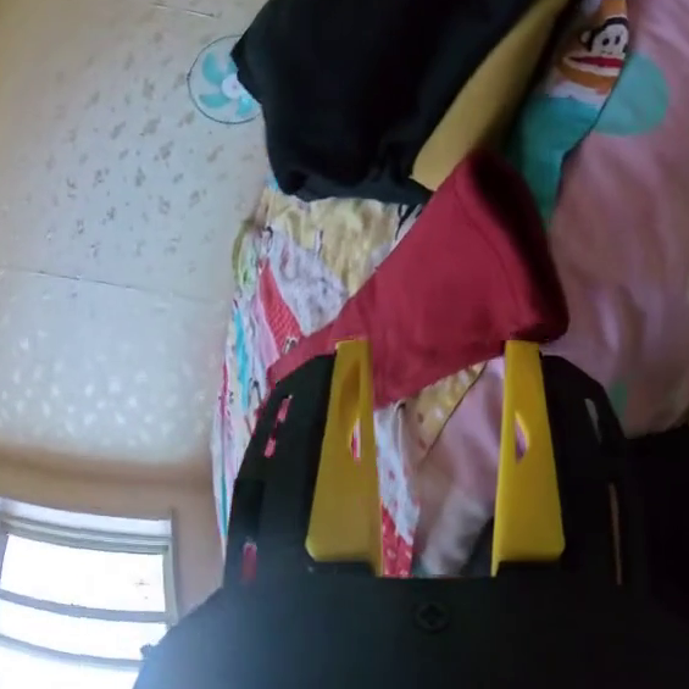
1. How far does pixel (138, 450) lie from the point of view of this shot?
1.984 meters
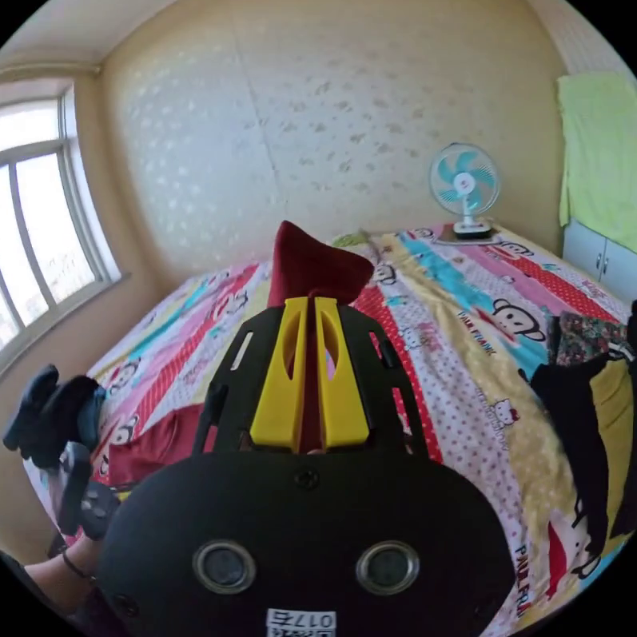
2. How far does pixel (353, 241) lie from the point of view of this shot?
1.077 meters
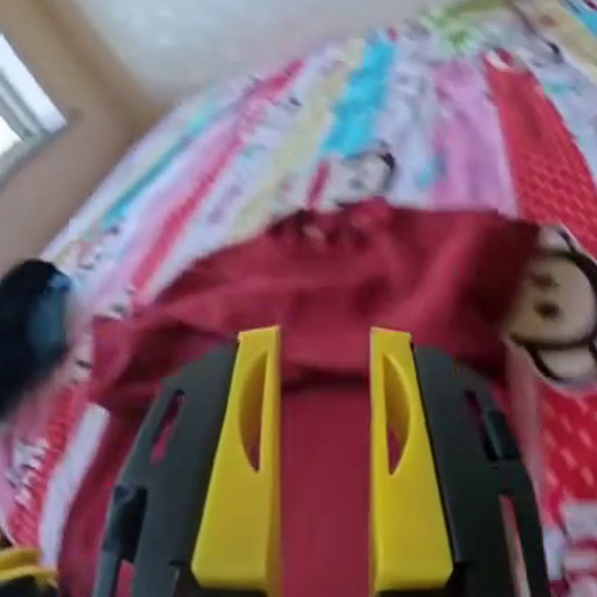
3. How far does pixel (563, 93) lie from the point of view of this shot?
0.546 meters
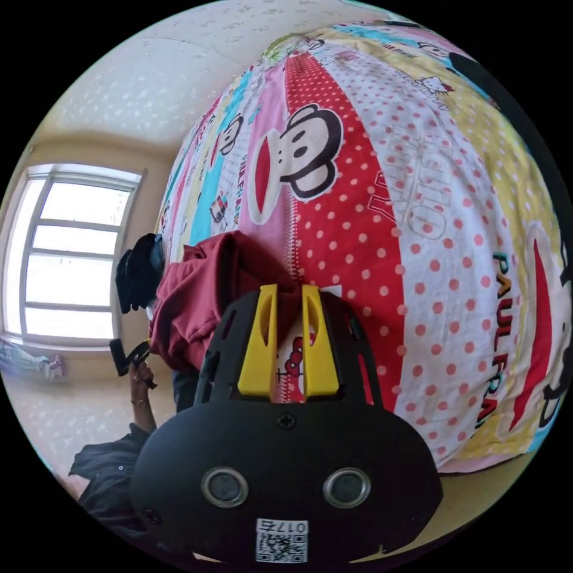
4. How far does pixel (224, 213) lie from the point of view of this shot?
0.294 meters
